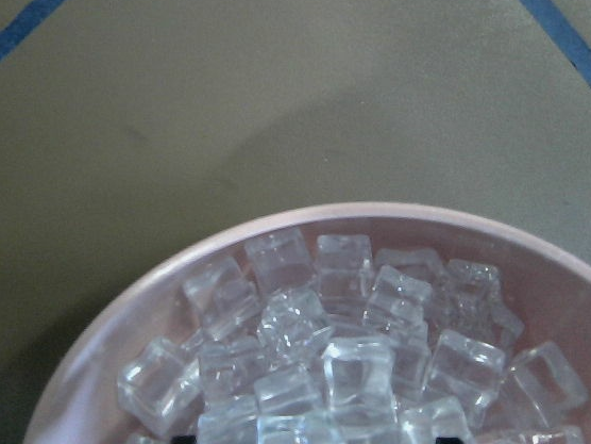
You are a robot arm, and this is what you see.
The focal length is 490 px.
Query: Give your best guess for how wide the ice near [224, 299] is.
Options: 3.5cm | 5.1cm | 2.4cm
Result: 2.4cm
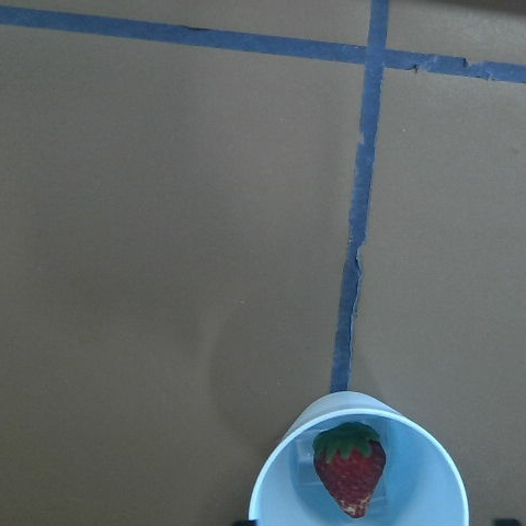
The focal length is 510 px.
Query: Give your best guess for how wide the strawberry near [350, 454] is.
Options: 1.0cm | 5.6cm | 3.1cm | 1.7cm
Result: 3.1cm
